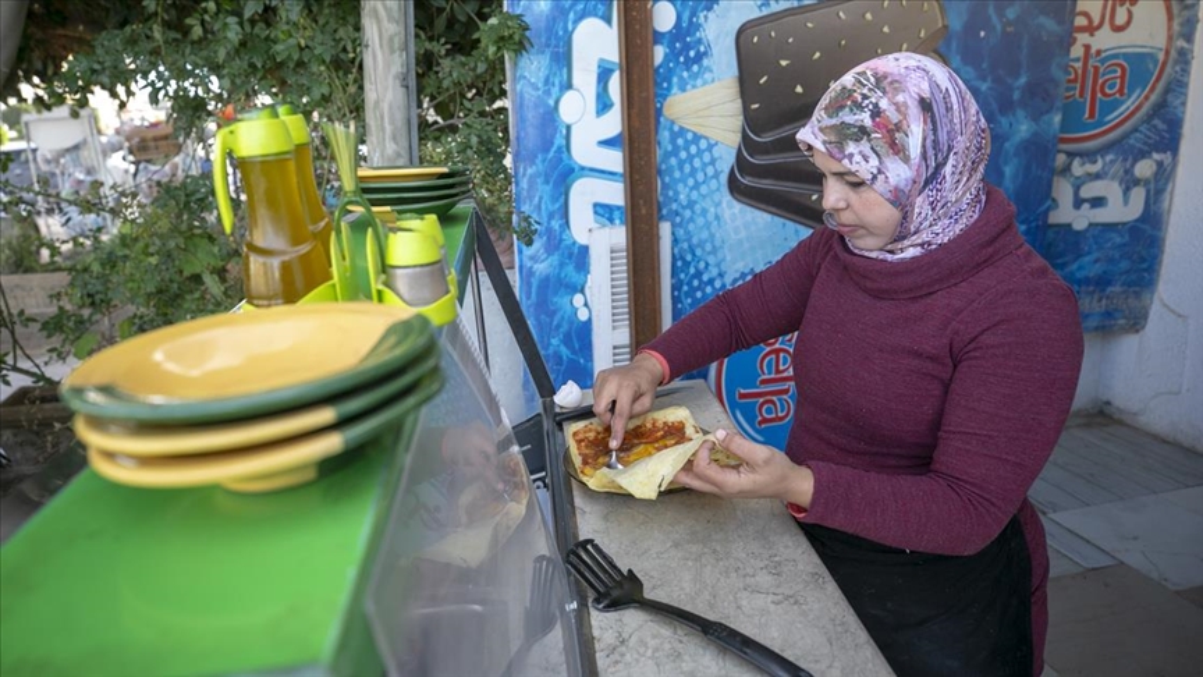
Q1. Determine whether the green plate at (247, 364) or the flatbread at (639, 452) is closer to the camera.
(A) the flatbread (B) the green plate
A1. B

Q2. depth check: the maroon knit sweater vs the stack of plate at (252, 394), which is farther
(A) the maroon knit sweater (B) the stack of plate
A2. A

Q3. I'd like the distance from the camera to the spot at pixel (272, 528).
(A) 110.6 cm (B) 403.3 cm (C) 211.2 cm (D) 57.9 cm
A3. D

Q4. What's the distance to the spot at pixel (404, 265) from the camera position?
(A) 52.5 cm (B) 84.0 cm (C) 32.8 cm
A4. B

